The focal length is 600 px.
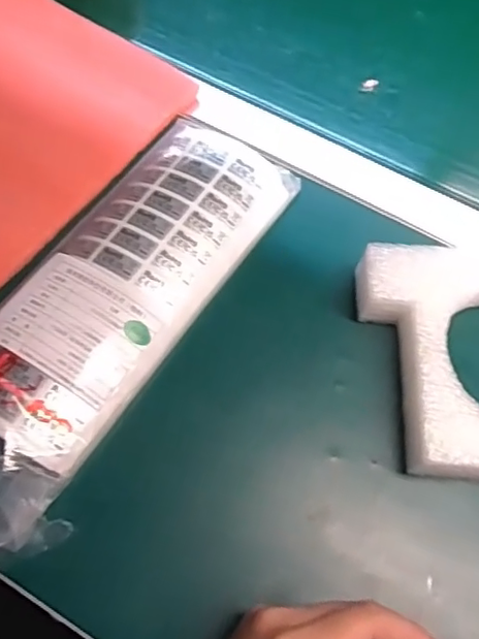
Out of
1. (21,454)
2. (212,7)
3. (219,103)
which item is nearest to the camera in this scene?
(21,454)

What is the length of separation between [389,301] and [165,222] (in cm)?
16.2

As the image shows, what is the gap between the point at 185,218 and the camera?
1.367ft

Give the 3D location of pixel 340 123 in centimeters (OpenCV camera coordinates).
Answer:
(8.3, -16.3, 49.7)

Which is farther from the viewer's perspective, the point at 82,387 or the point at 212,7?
the point at 212,7

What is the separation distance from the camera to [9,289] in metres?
0.398

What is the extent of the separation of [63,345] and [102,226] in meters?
0.099

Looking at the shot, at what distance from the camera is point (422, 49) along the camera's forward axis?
549 mm

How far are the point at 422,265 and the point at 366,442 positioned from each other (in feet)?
0.405

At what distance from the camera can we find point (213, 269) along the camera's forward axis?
416mm

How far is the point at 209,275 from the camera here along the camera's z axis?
414 millimetres

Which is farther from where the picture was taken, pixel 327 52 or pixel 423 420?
pixel 327 52

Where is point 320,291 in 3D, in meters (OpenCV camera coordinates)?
(0.058, -0.020, 0.432)

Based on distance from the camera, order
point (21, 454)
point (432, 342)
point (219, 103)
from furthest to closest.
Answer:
point (219, 103) → point (432, 342) → point (21, 454)

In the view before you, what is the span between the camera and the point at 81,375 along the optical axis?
0.366m

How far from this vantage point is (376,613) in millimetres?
276

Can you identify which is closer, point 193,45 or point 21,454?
point 21,454

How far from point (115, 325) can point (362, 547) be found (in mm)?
205

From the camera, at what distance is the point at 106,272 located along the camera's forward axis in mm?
396

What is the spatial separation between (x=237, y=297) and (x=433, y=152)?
0.215 metres

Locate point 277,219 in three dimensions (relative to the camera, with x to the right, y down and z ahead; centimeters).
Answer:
(2.8, -7.5, 44.7)

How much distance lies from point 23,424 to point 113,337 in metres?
0.074

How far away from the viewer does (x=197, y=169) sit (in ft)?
1.436
